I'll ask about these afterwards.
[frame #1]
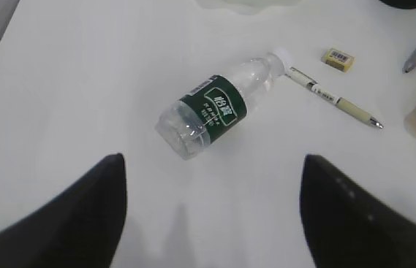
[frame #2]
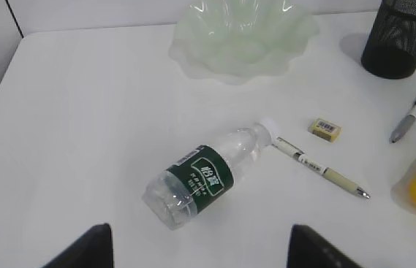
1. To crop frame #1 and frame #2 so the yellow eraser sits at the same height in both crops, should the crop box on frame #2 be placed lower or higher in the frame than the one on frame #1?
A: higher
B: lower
B
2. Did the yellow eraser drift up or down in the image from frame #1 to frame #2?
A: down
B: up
A
